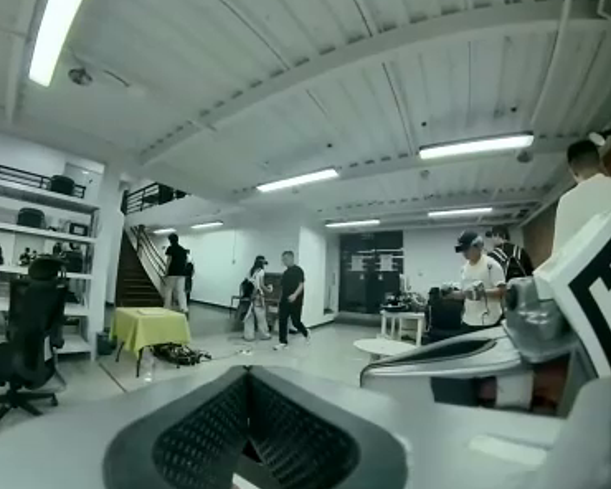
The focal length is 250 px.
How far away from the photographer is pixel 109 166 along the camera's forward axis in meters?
2.75

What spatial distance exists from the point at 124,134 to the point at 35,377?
3.01 metres

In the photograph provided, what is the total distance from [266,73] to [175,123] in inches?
52.45

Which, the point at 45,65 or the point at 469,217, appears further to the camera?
the point at 469,217

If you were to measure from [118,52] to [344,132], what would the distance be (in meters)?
2.58

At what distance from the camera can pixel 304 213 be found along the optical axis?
18.292ft

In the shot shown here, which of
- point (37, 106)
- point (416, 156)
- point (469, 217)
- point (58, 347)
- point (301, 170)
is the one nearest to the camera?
point (58, 347)

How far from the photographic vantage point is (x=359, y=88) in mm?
2233

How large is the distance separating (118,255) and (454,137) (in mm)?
6245

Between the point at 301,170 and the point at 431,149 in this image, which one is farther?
the point at 301,170

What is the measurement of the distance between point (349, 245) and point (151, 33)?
19.934 feet

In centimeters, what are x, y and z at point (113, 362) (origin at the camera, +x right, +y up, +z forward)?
(-217.0, -141.4, 216.1)

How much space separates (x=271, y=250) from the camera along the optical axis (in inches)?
219.52

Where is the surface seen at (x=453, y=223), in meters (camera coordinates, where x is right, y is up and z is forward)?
(3.668, 0.503, 5.958)

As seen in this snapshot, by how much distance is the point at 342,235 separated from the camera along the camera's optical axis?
22.364 ft

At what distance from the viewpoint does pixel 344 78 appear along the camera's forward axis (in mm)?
2094

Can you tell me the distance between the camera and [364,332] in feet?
18.72

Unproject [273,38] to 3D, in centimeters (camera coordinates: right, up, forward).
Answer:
(-17.5, 161.2, 161.9)

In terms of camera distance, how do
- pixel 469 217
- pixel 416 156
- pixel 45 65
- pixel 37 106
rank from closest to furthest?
pixel 45 65 < pixel 37 106 < pixel 416 156 < pixel 469 217

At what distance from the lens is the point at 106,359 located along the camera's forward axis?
2192 mm

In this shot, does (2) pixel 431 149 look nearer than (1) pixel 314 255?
Yes

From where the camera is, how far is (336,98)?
7.759 ft

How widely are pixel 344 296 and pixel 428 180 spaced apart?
3515 millimetres
